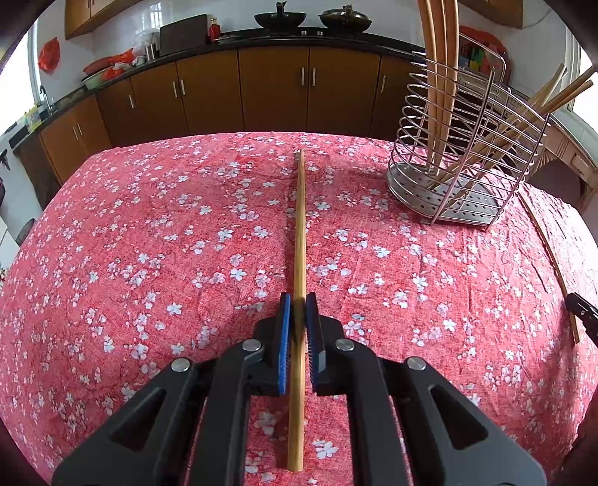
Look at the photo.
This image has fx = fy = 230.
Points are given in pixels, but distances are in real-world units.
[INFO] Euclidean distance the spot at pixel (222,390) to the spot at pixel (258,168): 20.2 cm
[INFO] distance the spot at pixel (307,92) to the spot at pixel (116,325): 131.3 cm
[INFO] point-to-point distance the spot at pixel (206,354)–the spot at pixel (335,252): 10.5 cm
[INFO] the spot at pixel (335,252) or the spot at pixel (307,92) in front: The spot at pixel (335,252)
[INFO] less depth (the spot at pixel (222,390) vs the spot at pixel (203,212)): The spot at pixel (222,390)
